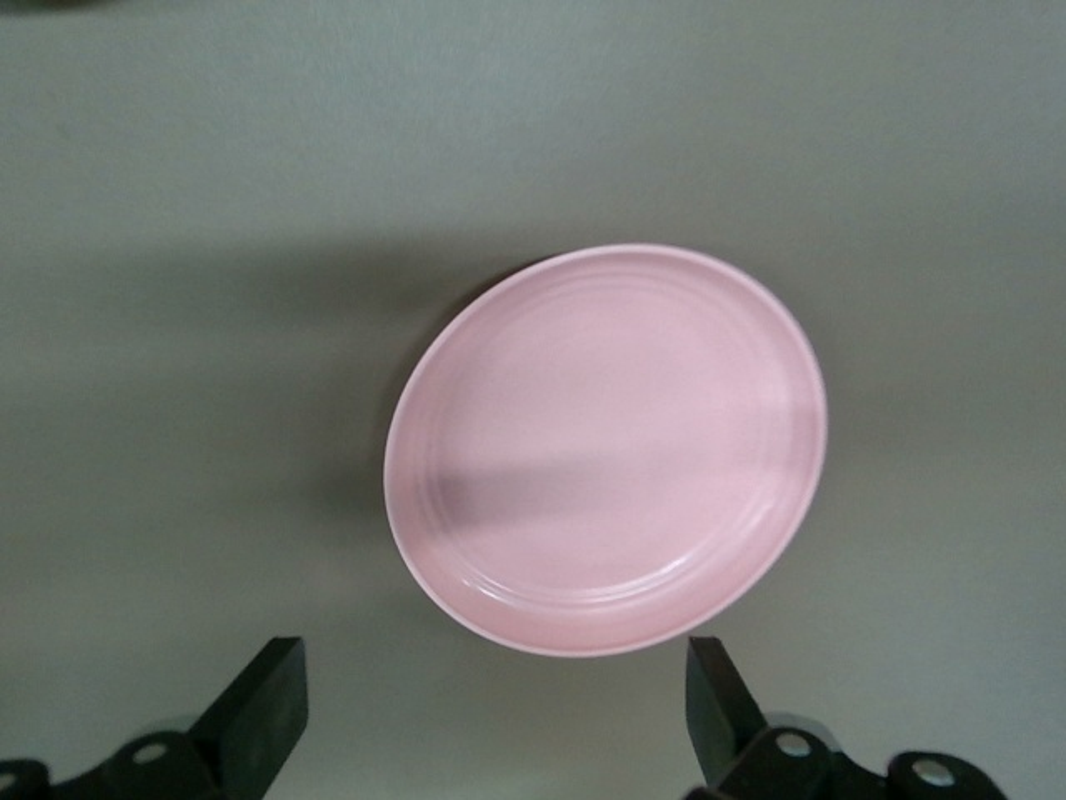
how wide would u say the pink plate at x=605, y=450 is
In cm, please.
about 19.3 centimeters
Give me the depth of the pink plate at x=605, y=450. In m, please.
about 0.299 meters
